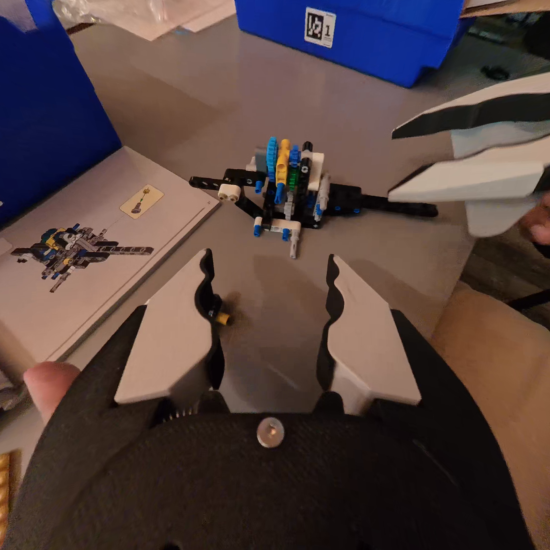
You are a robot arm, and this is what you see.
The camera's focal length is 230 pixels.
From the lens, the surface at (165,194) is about 21.1 centimeters away.
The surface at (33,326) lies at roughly 16.0 centimeters from the camera.
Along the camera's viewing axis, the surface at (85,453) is 5.0 centimeters out.
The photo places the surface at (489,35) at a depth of 33.8 centimeters.
